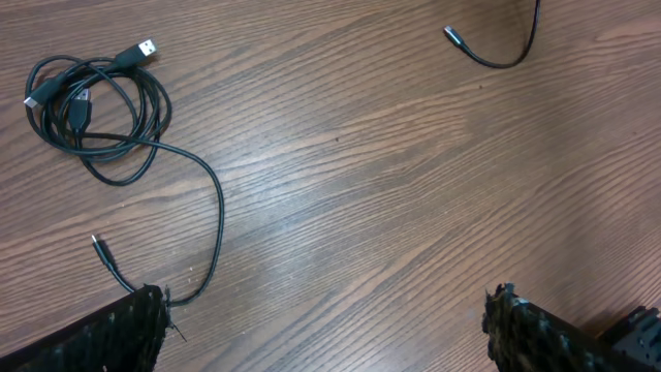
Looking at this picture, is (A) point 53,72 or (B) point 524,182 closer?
(A) point 53,72

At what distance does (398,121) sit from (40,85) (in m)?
0.352

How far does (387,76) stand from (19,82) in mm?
375

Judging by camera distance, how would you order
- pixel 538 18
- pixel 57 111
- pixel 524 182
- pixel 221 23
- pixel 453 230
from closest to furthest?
pixel 57 111 < pixel 221 23 < pixel 453 230 < pixel 524 182 < pixel 538 18

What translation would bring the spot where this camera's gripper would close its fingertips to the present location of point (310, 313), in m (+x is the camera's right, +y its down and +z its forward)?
(-0.021, 0.096, 0.248)

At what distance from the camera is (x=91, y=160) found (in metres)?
0.312

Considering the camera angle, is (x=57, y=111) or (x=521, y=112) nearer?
(x=57, y=111)

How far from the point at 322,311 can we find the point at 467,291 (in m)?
0.174

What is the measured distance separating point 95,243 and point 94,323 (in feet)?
0.929

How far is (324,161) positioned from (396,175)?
8.6cm

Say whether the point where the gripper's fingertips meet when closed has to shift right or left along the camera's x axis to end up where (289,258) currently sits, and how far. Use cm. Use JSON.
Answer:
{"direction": "left", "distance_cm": 4.2}

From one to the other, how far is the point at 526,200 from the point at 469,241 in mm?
103

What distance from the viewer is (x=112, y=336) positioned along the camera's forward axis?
73mm

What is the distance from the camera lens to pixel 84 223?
30.6 cm

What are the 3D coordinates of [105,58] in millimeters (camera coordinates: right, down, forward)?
(-220, -125, 324)

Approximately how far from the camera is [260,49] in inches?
14.75

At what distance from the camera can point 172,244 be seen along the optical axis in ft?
1.055

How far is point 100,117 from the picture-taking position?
323 mm

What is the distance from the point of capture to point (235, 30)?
371 mm

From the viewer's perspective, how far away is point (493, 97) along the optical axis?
0.445 metres

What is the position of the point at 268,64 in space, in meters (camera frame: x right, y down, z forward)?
(-0.071, -0.136, 0.374)

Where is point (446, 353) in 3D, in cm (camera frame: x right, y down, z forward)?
(12.8, 18.7, 37.3)

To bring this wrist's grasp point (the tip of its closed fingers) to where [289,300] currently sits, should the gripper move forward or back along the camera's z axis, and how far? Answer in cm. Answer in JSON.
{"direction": "forward", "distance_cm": 24.5}

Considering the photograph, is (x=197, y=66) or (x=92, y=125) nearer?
(x=92, y=125)

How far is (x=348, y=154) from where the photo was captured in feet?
1.249

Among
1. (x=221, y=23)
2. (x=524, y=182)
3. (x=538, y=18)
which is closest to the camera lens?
(x=221, y=23)

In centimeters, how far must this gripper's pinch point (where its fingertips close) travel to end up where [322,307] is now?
26.9
